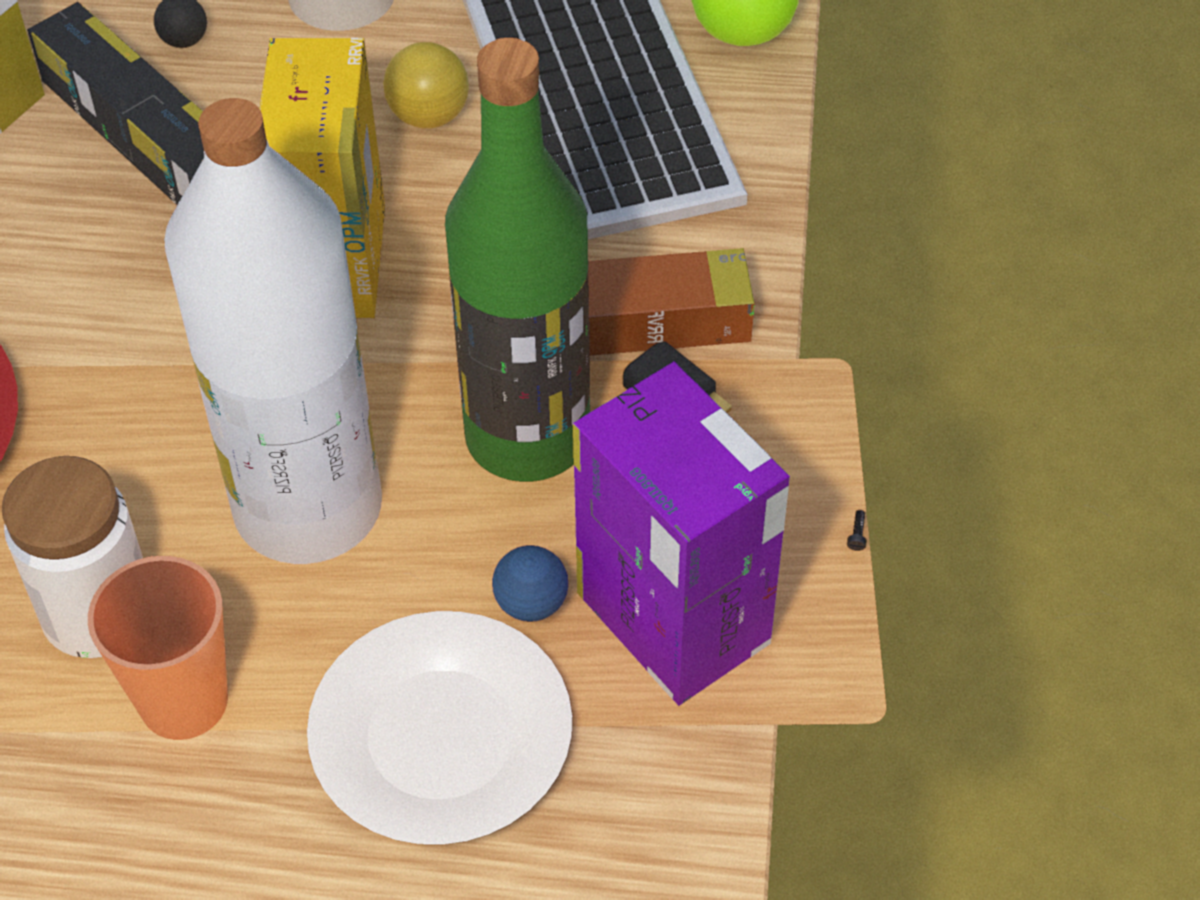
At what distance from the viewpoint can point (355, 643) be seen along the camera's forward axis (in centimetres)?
117.6

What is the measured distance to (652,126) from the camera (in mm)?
1409

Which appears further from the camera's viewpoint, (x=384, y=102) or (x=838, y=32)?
(x=838, y=32)

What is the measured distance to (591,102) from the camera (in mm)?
1423

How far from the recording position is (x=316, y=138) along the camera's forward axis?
4.007ft

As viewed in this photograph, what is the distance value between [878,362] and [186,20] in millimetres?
1092

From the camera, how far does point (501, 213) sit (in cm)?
109.2

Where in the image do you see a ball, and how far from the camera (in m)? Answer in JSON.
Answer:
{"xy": [180, 22], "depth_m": 1.452}

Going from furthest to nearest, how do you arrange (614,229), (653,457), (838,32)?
(838,32), (614,229), (653,457)

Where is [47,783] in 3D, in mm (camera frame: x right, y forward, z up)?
(-296, 1142, -179)

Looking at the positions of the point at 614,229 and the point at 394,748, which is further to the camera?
the point at 614,229

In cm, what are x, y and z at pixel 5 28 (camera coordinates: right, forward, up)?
(-38.7, 138.7, 27.4)

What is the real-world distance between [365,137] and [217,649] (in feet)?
1.13

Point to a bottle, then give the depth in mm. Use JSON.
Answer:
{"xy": [274, 343], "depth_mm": 1066}

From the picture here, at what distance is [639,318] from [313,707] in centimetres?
31.5

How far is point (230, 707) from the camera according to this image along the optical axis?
1.17 metres

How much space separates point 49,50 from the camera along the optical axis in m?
1.41

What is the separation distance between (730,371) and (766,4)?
28.1 cm

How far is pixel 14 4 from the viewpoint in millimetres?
1384
